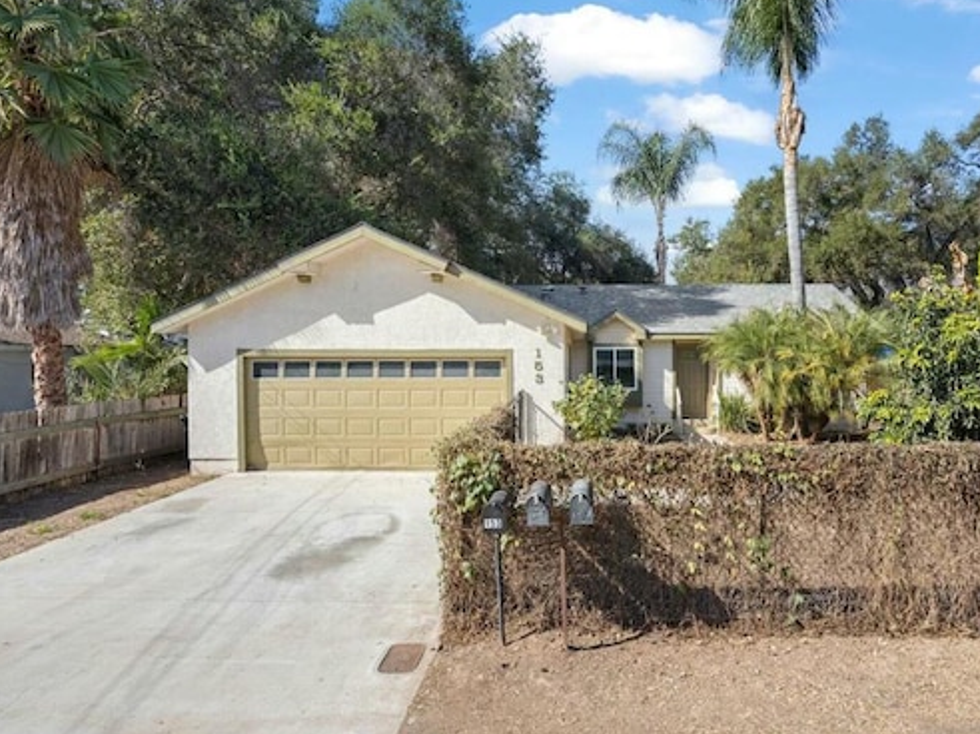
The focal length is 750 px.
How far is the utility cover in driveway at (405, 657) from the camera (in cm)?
524.2
